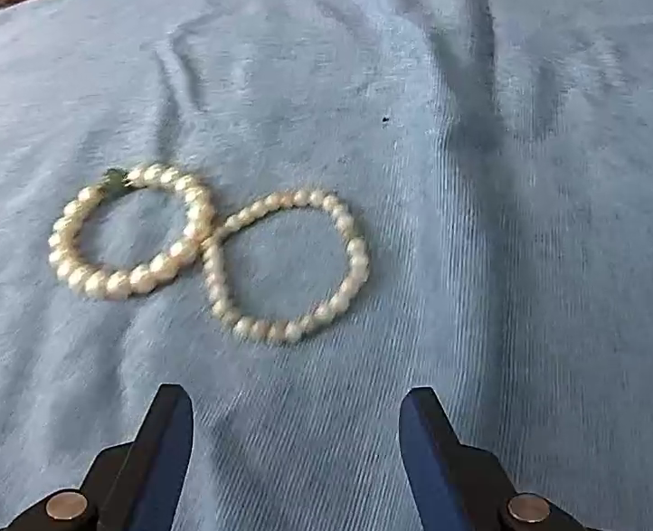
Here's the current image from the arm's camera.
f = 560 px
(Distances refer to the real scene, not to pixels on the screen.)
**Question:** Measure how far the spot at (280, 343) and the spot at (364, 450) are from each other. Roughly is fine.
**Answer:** Straight line: 0.04 m.

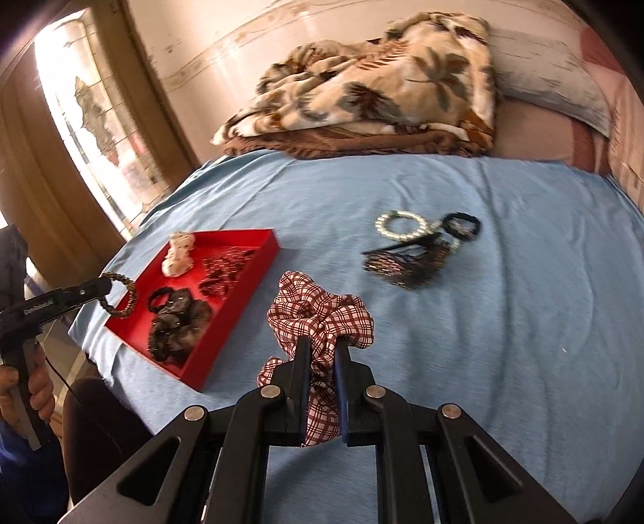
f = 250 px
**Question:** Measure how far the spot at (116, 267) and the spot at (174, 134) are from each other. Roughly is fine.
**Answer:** Straight line: 0.90 m.

